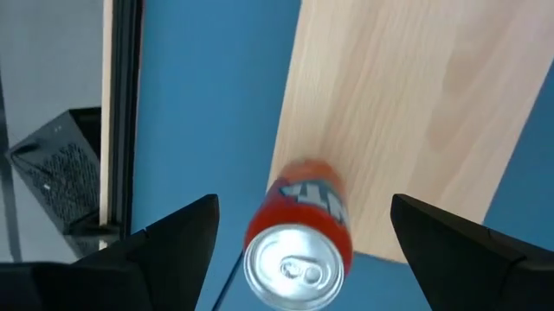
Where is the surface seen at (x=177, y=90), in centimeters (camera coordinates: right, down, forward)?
(-11.0, -7.4, 30.3)

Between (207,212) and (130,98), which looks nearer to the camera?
(207,212)

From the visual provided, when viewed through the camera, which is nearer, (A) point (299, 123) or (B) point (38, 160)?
(A) point (299, 123)

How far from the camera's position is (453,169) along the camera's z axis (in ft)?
0.77

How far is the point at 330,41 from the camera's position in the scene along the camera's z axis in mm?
225

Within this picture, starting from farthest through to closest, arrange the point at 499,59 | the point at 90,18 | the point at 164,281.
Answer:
the point at 90,18, the point at 499,59, the point at 164,281

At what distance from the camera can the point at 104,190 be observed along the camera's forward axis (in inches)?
13.59

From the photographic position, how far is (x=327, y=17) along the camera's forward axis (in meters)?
0.22

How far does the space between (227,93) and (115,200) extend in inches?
7.83

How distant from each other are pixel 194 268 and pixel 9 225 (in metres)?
2.15

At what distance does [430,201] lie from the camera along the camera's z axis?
0.24 metres

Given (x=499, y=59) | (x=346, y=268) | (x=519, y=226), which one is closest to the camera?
(x=346, y=268)

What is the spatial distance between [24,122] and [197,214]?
70.48 inches

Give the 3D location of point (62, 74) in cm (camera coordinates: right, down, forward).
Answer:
(-99.1, -38.3, 126.7)

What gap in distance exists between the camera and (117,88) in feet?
0.99

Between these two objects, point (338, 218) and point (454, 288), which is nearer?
point (454, 288)

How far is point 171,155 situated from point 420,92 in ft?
0.86

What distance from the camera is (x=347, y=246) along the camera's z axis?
0.534ft

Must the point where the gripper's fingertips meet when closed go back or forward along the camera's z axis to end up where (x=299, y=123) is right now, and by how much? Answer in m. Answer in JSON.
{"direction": "forward", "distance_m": 0.139}

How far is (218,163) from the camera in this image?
1.034 ft

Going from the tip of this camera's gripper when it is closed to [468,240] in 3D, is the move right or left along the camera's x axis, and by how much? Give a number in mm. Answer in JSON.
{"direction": "right", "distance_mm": 36}

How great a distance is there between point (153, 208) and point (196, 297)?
28.7cm

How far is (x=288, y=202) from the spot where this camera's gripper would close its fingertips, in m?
0.06

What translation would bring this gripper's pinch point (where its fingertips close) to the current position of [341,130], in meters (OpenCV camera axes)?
(0.044, -0.043, 0.134)

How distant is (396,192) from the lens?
249 mm

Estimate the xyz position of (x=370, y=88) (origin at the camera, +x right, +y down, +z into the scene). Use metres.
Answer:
(0.074, -0.057, 0.229)

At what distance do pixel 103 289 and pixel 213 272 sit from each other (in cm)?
33.5
